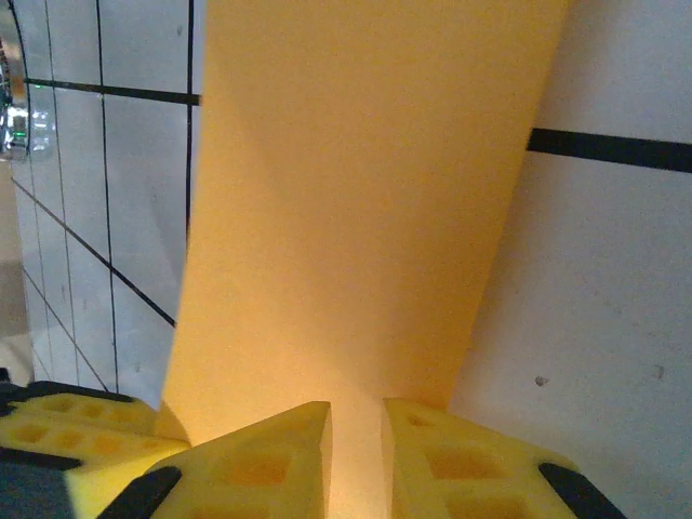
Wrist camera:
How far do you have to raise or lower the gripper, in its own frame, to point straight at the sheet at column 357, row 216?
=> up: 1.5 inches
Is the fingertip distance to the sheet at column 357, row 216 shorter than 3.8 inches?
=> yep
